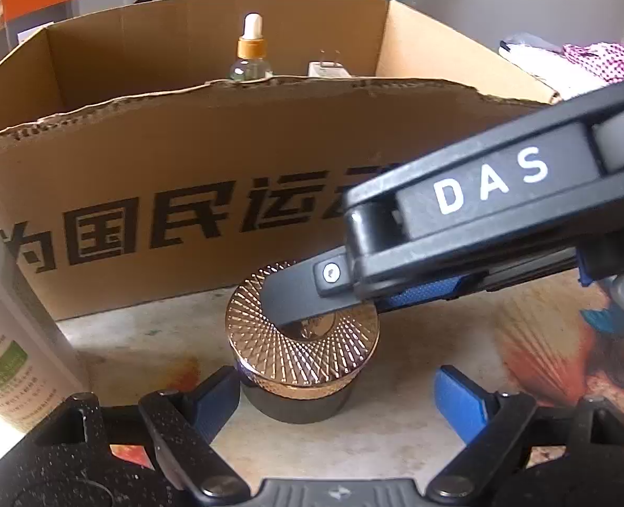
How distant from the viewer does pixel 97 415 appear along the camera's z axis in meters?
0.080

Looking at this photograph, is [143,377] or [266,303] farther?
[143,377]

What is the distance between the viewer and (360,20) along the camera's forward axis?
0.320 meters

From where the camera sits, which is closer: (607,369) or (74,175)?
(74,175)

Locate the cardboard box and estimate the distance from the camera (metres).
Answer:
(176,173), 0.144 metres

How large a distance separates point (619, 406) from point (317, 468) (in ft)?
0.607

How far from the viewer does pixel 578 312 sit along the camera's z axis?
0.217m

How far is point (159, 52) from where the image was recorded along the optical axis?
11.36 inches

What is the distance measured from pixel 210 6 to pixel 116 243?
0.235 metres

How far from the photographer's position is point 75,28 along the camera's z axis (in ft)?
0.793

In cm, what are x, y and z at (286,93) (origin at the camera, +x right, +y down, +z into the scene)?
(-1.0, -5.8, 13.3)

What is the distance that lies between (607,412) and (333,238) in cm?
15.4

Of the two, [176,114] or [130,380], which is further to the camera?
[130,380]

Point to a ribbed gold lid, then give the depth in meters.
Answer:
[303, 342], 0.130 meters

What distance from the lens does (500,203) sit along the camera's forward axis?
0.207 feet

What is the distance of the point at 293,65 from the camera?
33.9 cm

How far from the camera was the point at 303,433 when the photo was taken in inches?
6.20

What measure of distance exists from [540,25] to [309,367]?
8.226ft

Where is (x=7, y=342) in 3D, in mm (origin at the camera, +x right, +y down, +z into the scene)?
(-103, 27, 100)
